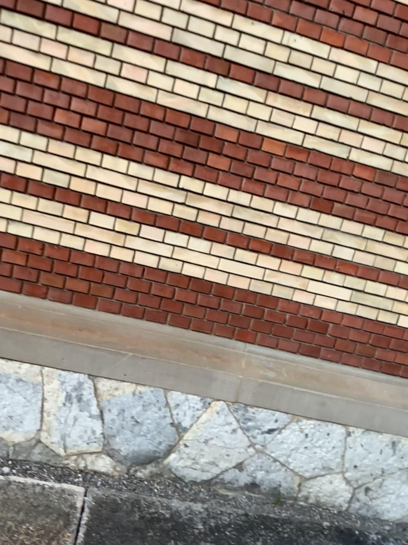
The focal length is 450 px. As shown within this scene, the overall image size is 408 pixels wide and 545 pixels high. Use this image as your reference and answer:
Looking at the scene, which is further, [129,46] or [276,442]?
[276,442]

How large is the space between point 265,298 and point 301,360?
0.41 meters

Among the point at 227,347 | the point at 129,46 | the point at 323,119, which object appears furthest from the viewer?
the point at 227,347

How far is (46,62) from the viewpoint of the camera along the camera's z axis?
2.07 metres

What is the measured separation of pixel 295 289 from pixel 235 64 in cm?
118

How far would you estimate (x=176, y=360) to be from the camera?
2.34 meters

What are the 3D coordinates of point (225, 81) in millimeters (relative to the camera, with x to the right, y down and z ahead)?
(106, -898, 2170)

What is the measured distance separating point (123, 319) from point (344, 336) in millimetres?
1222

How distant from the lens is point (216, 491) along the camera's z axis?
8.02 feet

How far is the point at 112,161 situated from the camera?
219cm

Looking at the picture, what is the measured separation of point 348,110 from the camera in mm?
2252

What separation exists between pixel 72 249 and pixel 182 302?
0.63m

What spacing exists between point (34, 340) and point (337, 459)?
5.87ft

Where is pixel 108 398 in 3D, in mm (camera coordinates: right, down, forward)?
(-491, 679, 2316)

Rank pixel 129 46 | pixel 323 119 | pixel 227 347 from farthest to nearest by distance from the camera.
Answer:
pixel 227 347, pixel 323 119, pixel 129 46

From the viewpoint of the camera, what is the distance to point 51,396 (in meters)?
2.28

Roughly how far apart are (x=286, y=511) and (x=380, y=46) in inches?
96.9

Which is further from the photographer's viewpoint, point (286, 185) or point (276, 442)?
point (276, 442)

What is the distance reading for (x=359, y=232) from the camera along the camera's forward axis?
93.5 inches

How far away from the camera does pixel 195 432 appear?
2.40m

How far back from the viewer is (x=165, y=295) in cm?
236

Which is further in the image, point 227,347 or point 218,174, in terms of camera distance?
point 227,347

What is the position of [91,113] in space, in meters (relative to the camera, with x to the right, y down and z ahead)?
(-0.53, -0.73, 2.14)
